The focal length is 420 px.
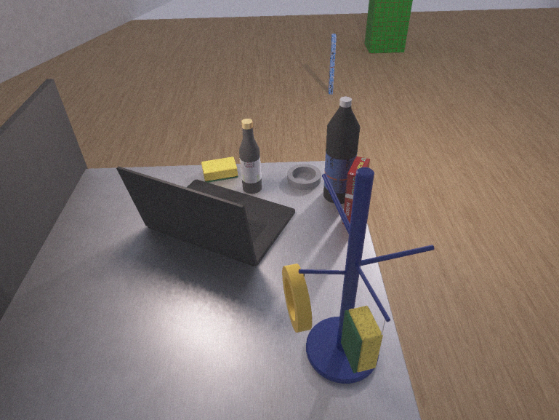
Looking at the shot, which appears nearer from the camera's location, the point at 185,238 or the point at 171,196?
the point at 171,196

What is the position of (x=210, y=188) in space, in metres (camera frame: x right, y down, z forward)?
(-0.212, -0.067, 1.303)

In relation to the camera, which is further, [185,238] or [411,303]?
[411,303]

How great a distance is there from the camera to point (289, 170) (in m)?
1.34

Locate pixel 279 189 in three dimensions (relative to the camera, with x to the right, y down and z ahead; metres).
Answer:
(0.000, -0.063, 1.310)

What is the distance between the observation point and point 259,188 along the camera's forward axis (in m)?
1.29

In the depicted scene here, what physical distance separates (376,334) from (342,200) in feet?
2.10

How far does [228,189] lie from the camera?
1296 millimetres

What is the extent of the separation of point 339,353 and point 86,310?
0.58m

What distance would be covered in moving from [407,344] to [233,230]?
42.34 inches

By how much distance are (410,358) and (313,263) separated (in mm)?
853

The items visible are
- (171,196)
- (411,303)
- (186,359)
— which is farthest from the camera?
(411,303)

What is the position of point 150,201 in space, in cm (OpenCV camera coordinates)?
(-32.4, -2.0, 106.8)

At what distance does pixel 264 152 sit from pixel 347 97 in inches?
69.12

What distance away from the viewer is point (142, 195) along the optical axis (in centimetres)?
106.4

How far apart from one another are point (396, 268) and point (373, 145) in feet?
3.60

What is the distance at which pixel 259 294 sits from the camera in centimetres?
100.2

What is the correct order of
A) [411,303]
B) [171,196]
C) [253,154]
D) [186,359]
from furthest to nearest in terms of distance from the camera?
[411,303]
[253,154]
[171,196]
[186,359]

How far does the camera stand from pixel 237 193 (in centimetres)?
128.1

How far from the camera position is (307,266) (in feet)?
3.49

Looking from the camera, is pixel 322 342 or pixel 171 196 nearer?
pixel 322 342

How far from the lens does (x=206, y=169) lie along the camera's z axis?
52.46 inches

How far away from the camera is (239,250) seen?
1.04 metres
